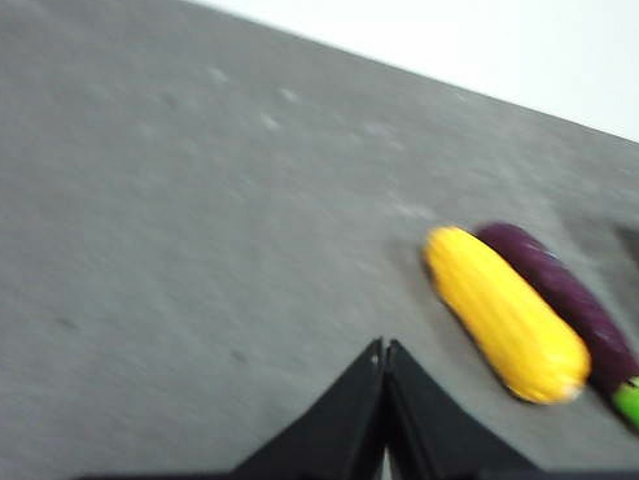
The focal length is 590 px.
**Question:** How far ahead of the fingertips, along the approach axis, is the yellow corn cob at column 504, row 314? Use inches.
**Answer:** 6.8 in

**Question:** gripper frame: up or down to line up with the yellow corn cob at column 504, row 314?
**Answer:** Down

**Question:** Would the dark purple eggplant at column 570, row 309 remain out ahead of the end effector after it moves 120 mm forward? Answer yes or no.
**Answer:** Yes

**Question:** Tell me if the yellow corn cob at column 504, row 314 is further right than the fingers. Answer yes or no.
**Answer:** Yes

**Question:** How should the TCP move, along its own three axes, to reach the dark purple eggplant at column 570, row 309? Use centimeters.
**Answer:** 11.2 cm to the right, 9.0 cm down, 20.2 cm forward

